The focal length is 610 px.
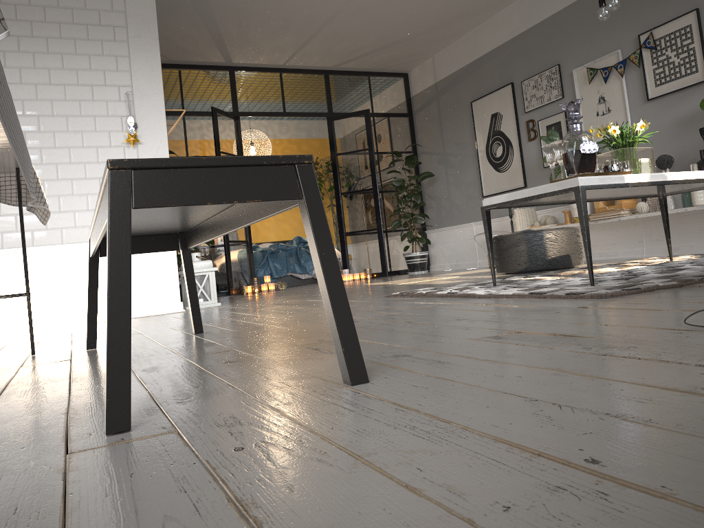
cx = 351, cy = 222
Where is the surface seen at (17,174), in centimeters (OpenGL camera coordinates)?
(-130, 18, -236)

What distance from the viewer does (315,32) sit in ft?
23.7

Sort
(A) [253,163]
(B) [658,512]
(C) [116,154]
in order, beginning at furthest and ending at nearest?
(C) [116,154] > (A) [253,163] > (B) [658,512]

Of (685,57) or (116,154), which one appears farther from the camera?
(685,57)

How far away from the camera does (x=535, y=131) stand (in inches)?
267

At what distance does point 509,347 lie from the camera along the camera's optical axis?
1385 mm

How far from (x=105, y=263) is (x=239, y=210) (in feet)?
10.7

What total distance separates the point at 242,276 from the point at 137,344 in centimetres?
517

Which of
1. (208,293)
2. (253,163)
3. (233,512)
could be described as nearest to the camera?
(233,512)

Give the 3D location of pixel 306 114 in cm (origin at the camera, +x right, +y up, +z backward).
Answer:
(-63, 149, -842)

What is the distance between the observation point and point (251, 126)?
10.9m

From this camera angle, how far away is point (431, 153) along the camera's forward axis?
28.7 feet

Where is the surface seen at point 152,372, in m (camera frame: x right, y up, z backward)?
(-0.53, -0.40, -1.62)

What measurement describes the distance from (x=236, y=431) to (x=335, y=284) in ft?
1.19

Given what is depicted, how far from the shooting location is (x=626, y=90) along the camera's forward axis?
567cm

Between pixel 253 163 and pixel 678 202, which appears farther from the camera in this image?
pixel 678 202

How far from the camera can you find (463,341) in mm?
1557

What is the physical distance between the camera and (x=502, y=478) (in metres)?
0.61

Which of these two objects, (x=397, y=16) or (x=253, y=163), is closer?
(x=253, y=163)

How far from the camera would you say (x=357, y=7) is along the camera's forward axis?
6.63 metres

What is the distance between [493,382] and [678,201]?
4.97 meters

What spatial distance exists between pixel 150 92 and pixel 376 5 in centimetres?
293

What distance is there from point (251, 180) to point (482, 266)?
6.94 m
